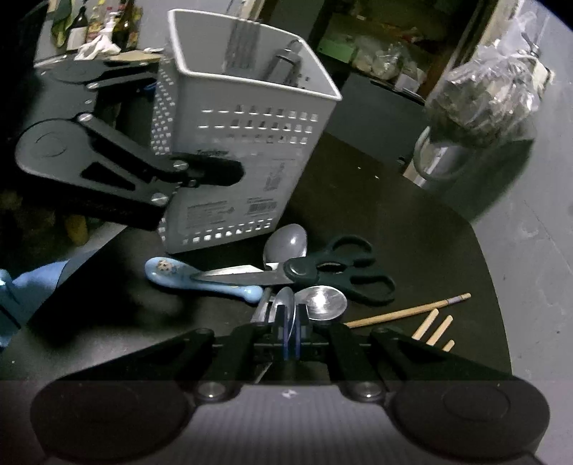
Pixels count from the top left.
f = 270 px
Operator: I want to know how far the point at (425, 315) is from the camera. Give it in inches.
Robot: Estimated at 10.2 inches.
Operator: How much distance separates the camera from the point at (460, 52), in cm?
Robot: It's about 113.6 centimetres away.
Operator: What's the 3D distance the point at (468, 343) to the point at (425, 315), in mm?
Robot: 77 millimetres
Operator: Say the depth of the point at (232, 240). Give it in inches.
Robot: Estimated at 9.2 inches.
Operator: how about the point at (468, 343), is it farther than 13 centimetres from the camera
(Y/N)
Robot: Y.
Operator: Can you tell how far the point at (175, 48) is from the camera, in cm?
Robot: It's 10.2 centimetres away.
